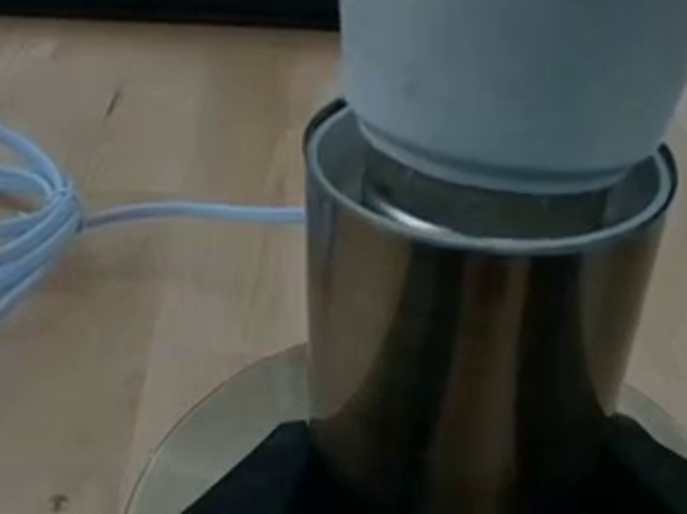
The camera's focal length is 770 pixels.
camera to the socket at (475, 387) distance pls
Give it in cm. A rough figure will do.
7 cm.
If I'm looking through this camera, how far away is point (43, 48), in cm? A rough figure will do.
44 cm.
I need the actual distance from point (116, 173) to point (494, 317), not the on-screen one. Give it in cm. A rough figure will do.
29 cm.
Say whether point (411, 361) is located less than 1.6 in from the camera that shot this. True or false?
False.
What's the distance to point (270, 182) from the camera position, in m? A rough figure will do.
0.34 m.
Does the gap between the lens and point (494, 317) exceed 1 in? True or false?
True.
